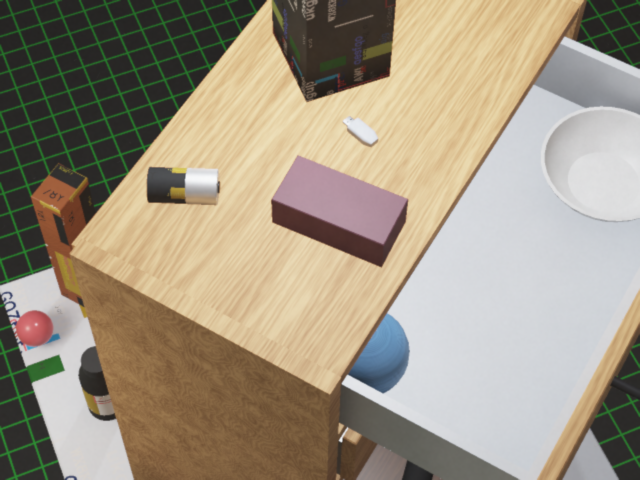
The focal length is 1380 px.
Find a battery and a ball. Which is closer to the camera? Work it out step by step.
Battery: at (183, 186), depth ≈ 98.0 cm
Ball: at (34, 328), depth ≈ 147.7 cm
Comparison: 98.0 < 147.7
Answer: battery
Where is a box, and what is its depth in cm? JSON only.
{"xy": [63, 222], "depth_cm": 137.9}
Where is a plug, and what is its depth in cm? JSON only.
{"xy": [361, 131], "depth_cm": 102.5}
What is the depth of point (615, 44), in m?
2.668
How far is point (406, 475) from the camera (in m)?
1.182
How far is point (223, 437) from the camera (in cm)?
110.5
